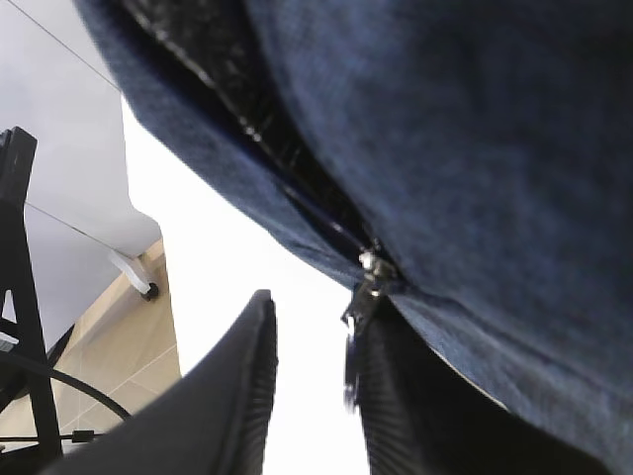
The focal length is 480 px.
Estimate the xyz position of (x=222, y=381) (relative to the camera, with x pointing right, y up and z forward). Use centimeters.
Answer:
(-1.6, -2.7, 8.0)

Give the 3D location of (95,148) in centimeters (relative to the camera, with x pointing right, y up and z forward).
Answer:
(-65.4, 20.6, 143.3)

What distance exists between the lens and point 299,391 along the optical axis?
206mm

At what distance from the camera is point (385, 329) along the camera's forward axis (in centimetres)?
9.7

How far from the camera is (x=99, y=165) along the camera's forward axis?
4.824 feet

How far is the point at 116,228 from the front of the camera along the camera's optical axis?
1.647 meters

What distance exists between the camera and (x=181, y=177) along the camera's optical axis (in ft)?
1.154

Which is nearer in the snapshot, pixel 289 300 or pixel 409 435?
pixel 409 435

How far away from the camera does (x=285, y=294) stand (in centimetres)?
23.9

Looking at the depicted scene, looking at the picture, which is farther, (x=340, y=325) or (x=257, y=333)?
(x=340, y=325)

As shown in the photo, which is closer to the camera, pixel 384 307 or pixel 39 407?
pixel 384 307

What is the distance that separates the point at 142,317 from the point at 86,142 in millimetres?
611

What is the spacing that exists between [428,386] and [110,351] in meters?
1.800

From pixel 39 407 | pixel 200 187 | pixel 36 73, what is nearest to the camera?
pixel 200 187

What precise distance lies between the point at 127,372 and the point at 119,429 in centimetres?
166.3

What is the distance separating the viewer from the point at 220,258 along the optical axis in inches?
11.07

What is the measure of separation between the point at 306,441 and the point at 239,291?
0.293ft

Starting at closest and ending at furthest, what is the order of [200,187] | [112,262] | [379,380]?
[379,380]
[200,187]
[112,262]

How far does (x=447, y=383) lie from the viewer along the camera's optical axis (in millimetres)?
78

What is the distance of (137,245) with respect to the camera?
173.2cm

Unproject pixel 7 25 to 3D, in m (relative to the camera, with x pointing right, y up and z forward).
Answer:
(-0.735, 0.458, 1.151)

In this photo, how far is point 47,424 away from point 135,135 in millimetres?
298

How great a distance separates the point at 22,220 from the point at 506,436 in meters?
0.507
